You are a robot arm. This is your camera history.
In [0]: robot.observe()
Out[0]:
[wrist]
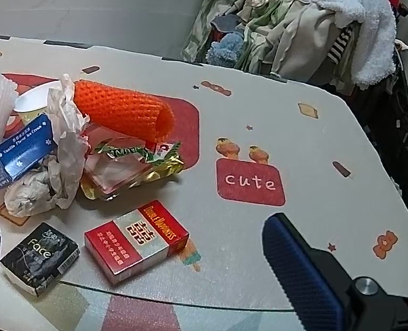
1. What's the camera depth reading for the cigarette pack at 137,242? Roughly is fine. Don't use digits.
thirty centimetres
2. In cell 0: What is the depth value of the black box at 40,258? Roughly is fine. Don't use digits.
twenty-six centimetres
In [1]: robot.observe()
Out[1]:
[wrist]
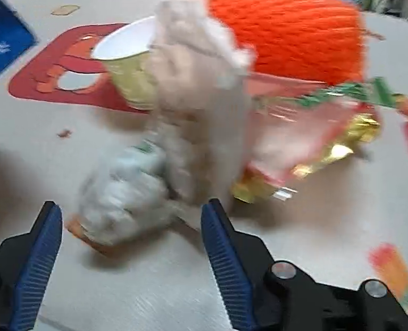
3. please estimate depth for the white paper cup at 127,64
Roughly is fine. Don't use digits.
twenty-three centimetres
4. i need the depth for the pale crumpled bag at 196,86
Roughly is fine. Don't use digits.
fourteen centimetres
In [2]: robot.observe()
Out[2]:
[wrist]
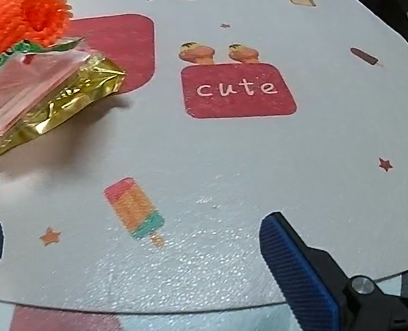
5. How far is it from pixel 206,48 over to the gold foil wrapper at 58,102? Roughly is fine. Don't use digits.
seventeen centimetres
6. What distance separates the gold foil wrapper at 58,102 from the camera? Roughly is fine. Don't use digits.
twenty-two centimetres
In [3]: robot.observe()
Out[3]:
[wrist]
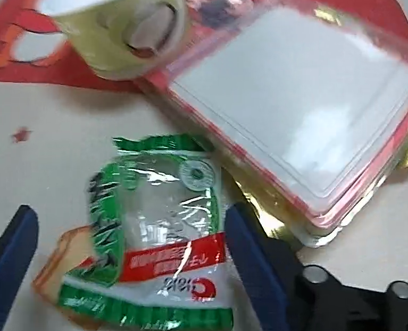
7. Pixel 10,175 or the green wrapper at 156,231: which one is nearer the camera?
the green wrapper at 156,231
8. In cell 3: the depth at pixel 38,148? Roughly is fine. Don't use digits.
sixteen centimetres
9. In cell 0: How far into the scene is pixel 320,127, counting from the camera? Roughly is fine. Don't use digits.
fifty-eight centimetres
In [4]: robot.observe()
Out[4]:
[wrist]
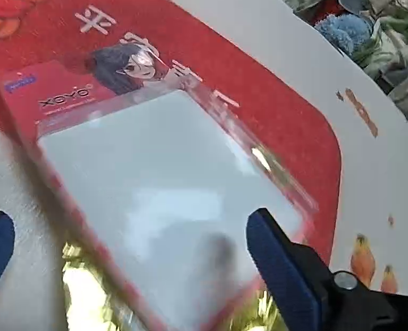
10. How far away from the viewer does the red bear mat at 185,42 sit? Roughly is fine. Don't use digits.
twenty-three centimetres
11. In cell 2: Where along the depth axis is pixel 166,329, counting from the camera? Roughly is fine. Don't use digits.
fifteen centimetres
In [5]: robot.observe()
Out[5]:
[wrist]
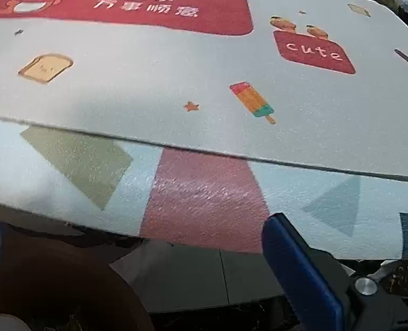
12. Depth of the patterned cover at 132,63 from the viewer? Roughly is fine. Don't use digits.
twenty-eight centimetres
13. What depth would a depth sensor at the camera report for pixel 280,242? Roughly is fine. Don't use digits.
eleven centimetres
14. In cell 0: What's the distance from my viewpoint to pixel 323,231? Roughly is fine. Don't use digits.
forty centimetres
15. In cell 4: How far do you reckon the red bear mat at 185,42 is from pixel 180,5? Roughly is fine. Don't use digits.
five centimetres
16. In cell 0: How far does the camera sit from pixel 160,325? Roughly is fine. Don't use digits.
twenty-seven centimetres
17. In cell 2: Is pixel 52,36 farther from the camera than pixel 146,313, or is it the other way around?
pixel 52,36
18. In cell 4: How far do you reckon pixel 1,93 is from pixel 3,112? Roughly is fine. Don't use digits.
one centimetre
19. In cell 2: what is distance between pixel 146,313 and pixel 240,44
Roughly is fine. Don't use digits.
twenty-seven centimetres
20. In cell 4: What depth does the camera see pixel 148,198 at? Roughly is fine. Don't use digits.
thirteen centimetres
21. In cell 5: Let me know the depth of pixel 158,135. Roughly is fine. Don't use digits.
twenty-two centimetres
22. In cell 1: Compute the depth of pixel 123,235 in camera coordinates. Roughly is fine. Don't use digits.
sixteen centimetres
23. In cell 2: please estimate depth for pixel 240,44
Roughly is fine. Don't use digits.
thirty-three centimetres
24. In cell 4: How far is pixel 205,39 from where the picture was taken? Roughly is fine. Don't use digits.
twenty-four centimetres
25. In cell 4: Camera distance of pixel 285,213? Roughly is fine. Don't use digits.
sixteen centimetres
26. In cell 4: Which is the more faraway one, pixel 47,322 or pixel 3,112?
pixel 3,112
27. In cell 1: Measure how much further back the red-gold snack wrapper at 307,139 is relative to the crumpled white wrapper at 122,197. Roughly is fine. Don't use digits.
three centimetres
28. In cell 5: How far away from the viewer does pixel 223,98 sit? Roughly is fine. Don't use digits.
twenty-six centimetres
